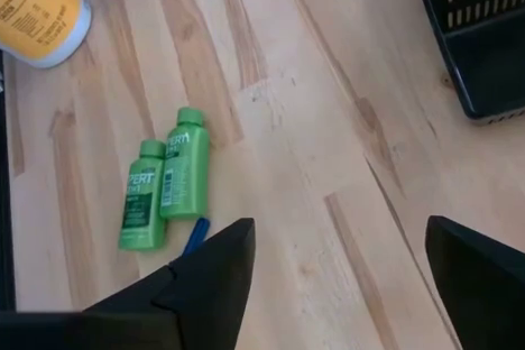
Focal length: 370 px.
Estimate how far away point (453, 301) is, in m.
0.097
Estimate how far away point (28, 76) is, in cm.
44.2
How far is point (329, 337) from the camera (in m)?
0.261
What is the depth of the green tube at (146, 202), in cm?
32.3
